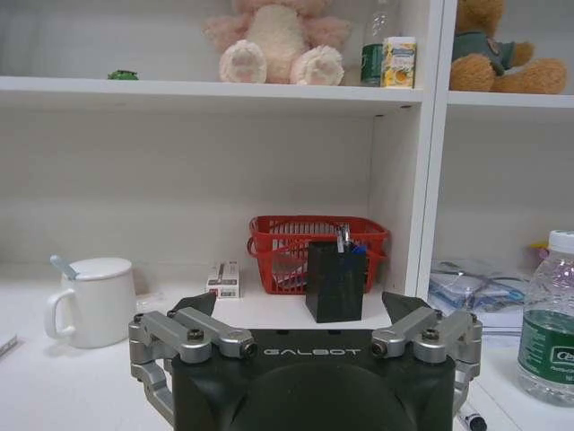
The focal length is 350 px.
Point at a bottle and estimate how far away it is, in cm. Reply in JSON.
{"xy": [550, 314], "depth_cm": 35.2}
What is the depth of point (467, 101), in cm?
51.0
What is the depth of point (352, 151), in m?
0.754
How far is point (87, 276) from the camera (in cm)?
43.3
